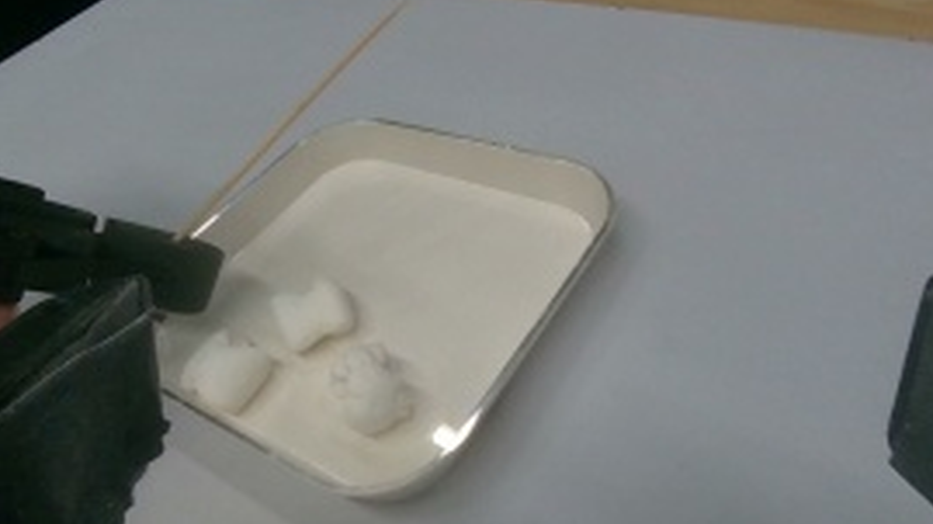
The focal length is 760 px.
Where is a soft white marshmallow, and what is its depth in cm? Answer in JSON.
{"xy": [310, 314], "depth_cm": 25.9}
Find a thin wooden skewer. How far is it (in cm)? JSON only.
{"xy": [331, 74], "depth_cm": 41.1}
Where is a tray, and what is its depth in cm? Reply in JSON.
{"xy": [449, 223], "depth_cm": 30.0}
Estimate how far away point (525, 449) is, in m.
0.224
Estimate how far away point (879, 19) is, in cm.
37.3
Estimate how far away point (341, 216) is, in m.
0.318
